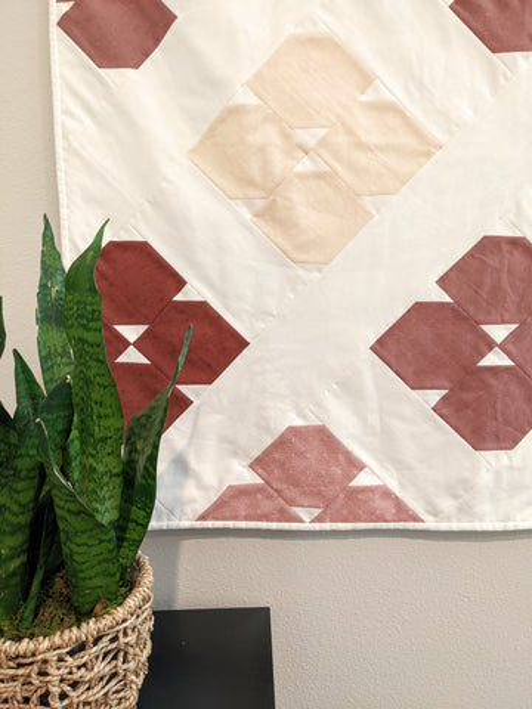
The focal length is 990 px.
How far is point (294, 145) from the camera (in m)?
1.153
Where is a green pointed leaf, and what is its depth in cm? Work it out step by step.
Location: (92, 390)
Edges: (104, 225), (107, 523)
Size in the image = √((107 − 104)² + (523 − 225)²) = 298 px
True size ≈ 28.0 cm
Distance = focal length × true size ÷ size in the image = 990 × 28.0 ÷ 298 = 93.0 cm
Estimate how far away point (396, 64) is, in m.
1.142
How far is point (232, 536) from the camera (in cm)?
123.4
